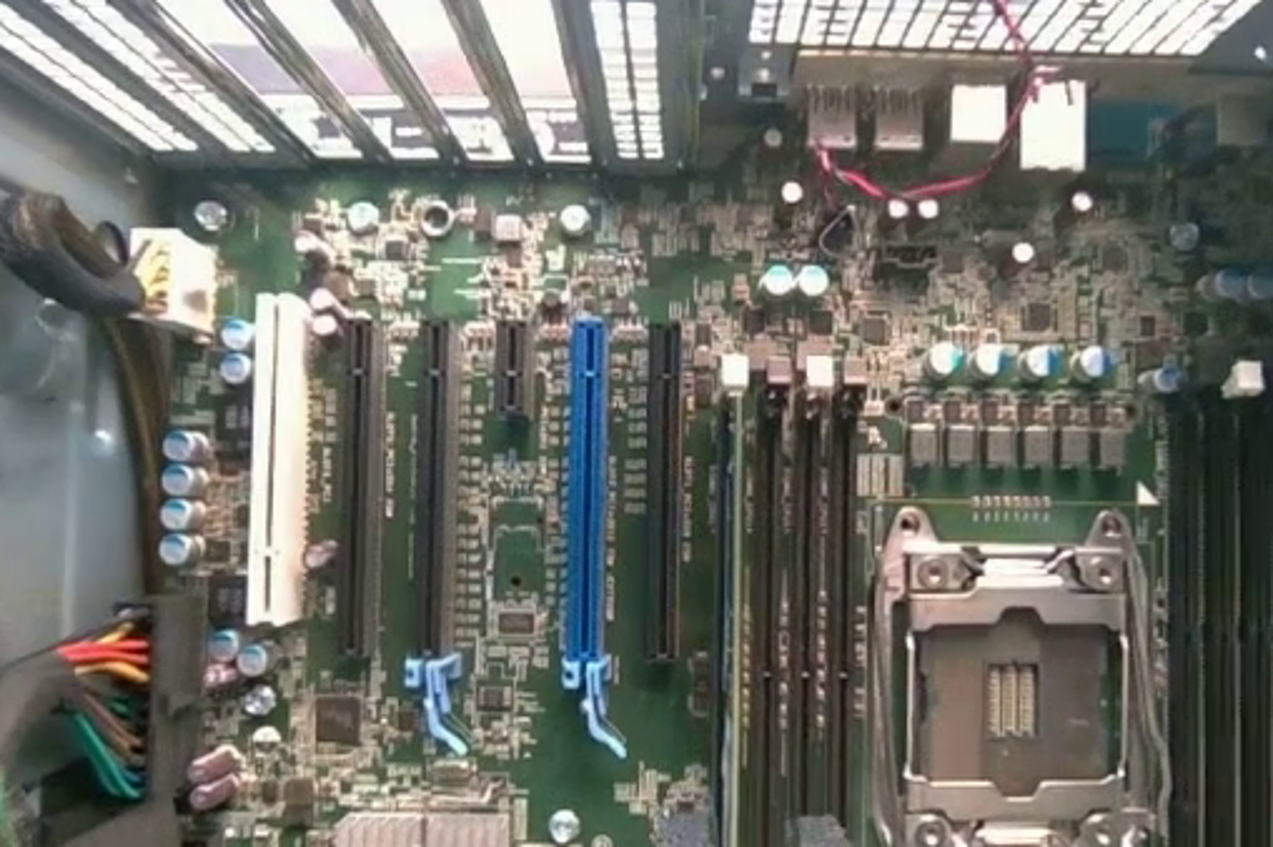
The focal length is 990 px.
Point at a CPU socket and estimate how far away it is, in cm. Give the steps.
Pixel: (998, 642)
Endpoints: (870, 699), (1131, 699)
Span in pixels = 1131 - 870 = 261 px
Actual span: about 7.1 cm
Distance from the camera = focal length * actual span / span in pixels = 990 * 7.1 / 261 = 26.9 cm
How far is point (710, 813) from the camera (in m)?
0.27
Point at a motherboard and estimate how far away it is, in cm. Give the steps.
Pixel: (632, 524)
Endpoints: (209, 599), (1169, 587)
Span in pixels = sqrt((1169 - 209)^2 + (599 - 587)^2) = 960 px
Actual span: about 26.1 cm
Distance from the camera = focal length * actual span / span in pixels = 990 * 26.1 / 960 = 26.9 cm
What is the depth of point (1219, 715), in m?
0.27
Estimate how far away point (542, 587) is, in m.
0.27
